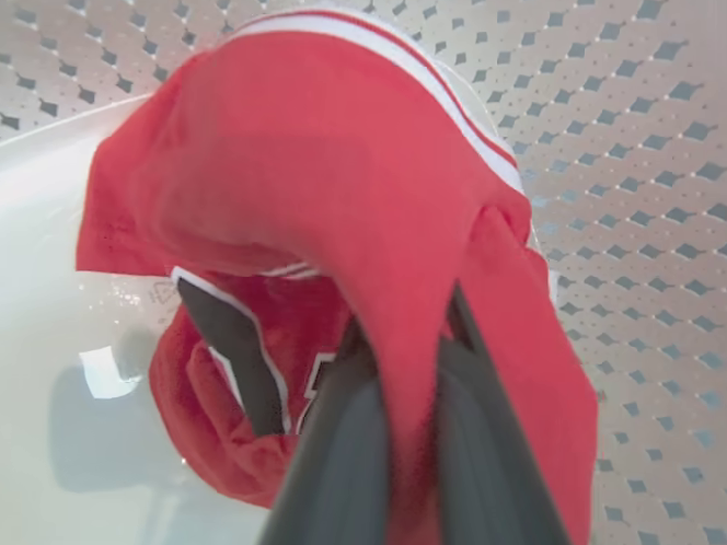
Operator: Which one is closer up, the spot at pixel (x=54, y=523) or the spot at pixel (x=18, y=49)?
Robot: The spot at pixel (x=18, y=49).
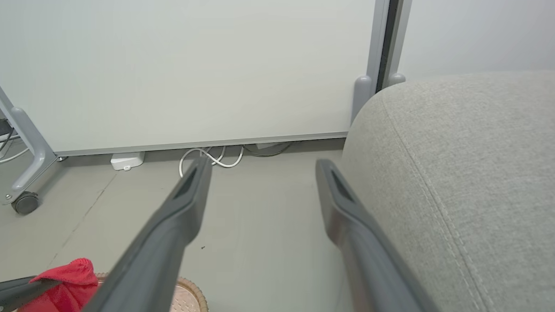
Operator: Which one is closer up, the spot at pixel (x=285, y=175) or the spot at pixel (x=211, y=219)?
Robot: The spot at pixel (x=211, y=219).
